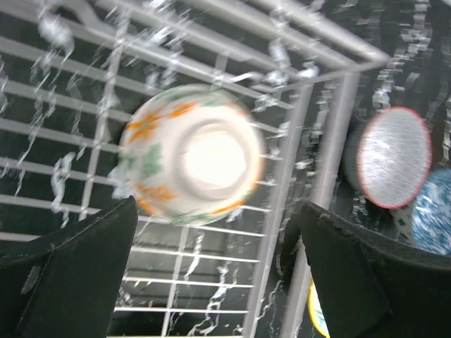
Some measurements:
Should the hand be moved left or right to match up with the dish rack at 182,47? left
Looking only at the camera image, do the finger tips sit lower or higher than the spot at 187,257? higher
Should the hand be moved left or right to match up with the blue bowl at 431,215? right
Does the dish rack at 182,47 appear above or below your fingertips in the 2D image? above
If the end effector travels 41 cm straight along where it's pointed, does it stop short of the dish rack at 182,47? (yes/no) no
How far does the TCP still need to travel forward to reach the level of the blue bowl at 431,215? about 13.0 cm
